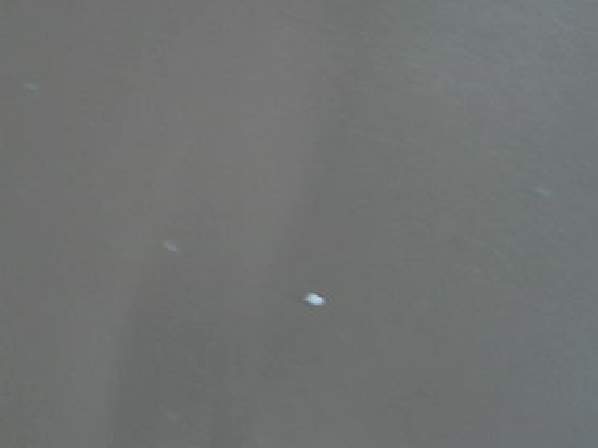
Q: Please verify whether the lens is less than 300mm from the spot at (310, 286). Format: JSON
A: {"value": true}
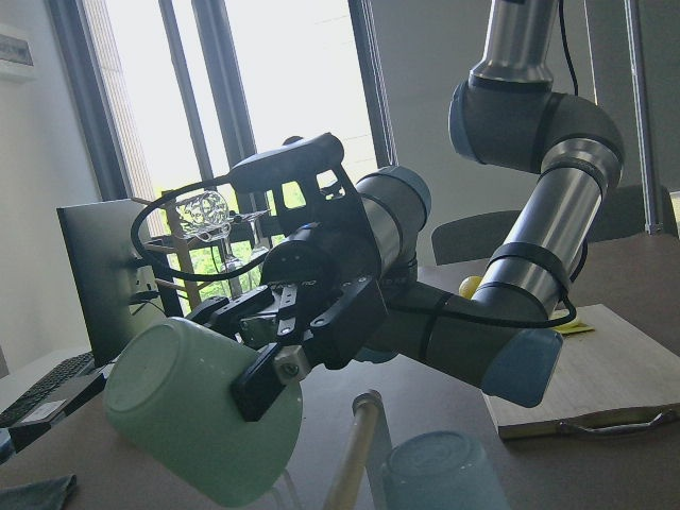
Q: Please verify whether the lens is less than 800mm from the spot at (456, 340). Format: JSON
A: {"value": true}
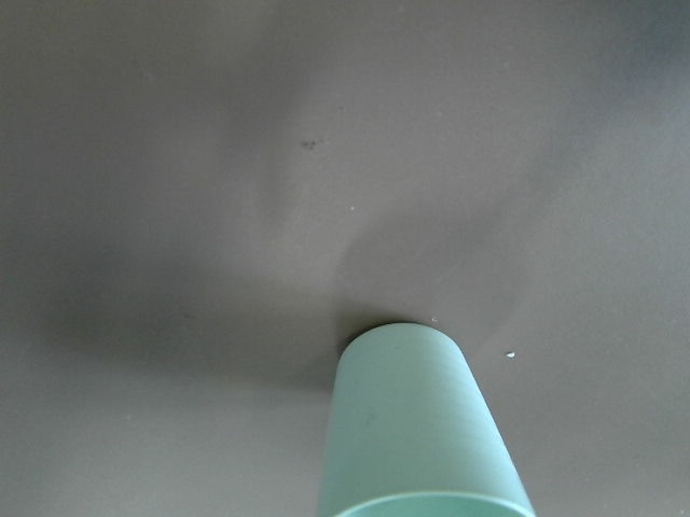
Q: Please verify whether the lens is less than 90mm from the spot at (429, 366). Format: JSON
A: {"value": false}
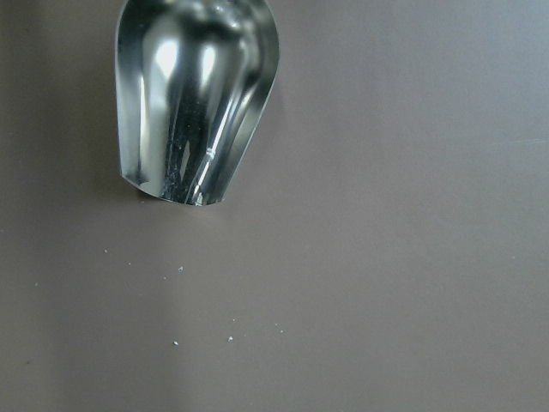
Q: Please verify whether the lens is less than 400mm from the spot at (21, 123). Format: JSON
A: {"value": true}
